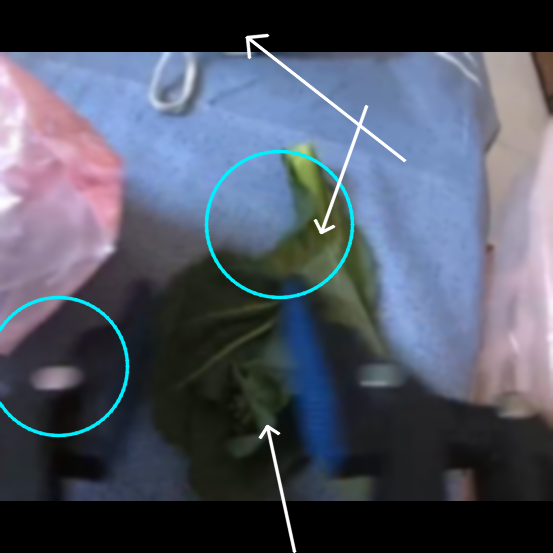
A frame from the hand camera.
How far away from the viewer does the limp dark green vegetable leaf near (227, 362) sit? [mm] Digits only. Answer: 125
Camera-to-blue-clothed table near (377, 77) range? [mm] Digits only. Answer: 187
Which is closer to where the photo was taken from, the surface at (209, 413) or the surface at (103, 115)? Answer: surface at (209, 413)
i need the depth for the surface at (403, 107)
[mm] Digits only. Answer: 181
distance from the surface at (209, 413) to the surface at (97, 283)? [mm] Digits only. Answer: 51
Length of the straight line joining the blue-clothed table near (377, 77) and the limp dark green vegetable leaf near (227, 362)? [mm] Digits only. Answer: 139
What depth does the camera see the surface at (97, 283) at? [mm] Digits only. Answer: 132
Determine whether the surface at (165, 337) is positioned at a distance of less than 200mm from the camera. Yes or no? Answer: Yes.
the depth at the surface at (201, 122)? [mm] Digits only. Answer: 162
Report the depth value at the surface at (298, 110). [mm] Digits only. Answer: 171
